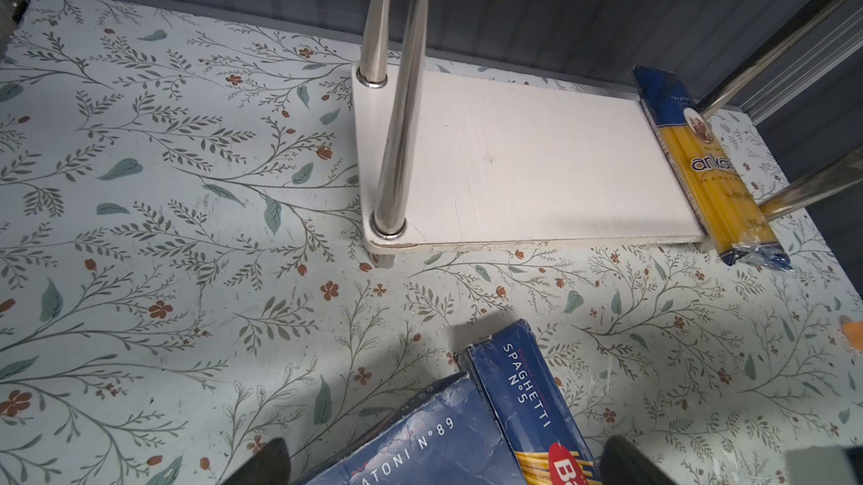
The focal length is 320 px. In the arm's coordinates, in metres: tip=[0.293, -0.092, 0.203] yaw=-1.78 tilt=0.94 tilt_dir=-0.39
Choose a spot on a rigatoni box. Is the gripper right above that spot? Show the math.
Rigatoni box: pixel (408, 480)
Where the gripper would land: (394, 449)
Offset right in the picture ≈ 0.011 m
Offset up in the picture ≈ -0.016 m
Picture right, in the arm's axes = (cos(yaw), sin(yaw)) = (cos(-1.78), sin(-1.78)) = (-0.208, -0.978)
Picture up, in the arm's axes = (-sin(yaw), cos(yaw)) = (0.978, -0.208)
Move = offset right · picture right + offset up · picture up = 0.011 · (-0.208, -0.978) + (-0.016) · (0.978, -0.208) = (-0.018, -0.007) m
Target = tip + move = (0.293, -0.092) + (-0.018, -0.007) = (0.275, -0.099) m
Length of the move = √((-0.018)² + (-0.007)²) = 0.019 m
Lined up (within 0.02 m)? 0.019 < 0.02, so yes
